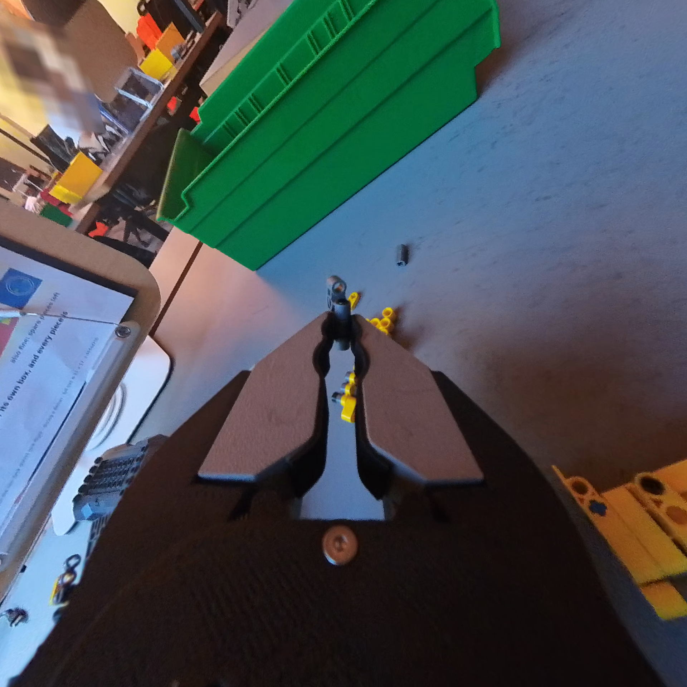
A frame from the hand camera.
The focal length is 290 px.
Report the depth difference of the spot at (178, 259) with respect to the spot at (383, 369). 38.6 centimeters
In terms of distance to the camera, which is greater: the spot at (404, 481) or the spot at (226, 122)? the spot at (226, 122)
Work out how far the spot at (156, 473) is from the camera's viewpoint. 6.5 centimeters
